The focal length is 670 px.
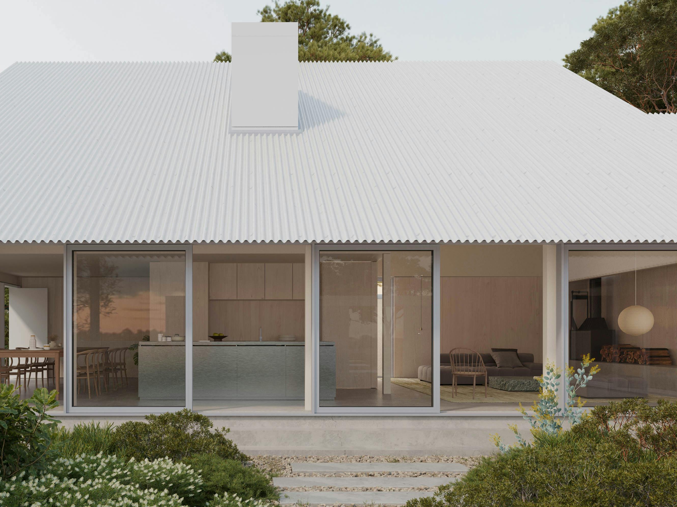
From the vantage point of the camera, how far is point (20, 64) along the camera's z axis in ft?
48.6

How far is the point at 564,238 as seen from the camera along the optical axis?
896 centimetres

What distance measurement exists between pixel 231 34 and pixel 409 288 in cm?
692

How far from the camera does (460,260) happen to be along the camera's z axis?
53.6ft

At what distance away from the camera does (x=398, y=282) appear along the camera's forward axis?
9356 millimetres

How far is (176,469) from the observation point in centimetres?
586

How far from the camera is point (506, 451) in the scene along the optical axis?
7085mm

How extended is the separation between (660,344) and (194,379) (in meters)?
6.68

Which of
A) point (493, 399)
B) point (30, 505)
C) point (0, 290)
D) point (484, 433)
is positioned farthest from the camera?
point (0, 290)

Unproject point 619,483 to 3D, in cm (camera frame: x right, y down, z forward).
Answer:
(197, 162, 477)

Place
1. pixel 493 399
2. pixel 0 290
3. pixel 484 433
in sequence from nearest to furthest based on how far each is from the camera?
1. pixel 484 433
2. pixel 493 399
3. pixel 0 290

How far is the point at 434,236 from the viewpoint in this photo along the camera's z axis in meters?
8.97

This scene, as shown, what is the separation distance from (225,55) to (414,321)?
1816 cm

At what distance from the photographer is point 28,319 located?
641 inches

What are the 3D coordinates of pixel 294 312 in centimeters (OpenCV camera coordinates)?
(-102, 138, 1563)

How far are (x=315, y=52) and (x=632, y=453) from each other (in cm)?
2027

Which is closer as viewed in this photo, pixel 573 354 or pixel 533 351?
pixel 573 354

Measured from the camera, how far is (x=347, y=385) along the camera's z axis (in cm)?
944

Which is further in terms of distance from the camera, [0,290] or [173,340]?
[0,290]

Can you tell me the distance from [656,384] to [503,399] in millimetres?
2387

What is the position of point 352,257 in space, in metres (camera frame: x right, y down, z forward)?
(0.20, 0.06, 9.29)

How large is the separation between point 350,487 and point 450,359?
23.1 ft

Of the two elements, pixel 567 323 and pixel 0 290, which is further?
pixel 0 290
